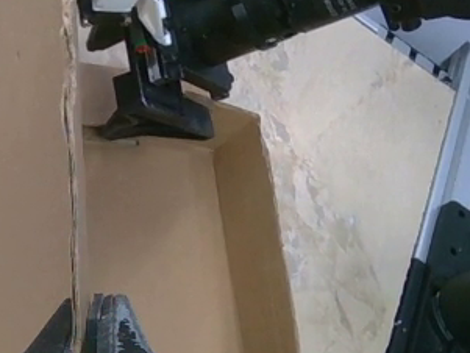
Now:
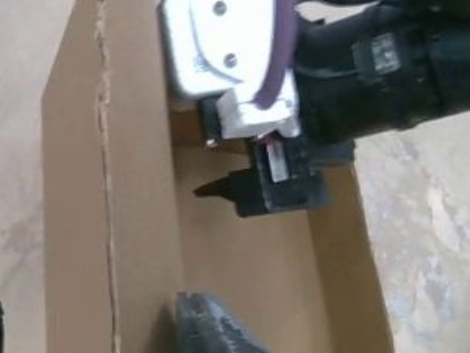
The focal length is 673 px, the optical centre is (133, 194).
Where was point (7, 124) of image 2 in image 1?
out of view
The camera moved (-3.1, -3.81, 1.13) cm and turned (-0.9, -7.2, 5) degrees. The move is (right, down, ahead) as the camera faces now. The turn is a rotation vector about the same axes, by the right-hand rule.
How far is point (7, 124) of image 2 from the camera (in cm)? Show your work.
Same point in image 1: out of view, so can't triangulate
Depth by eye ≈ 45.2 cm
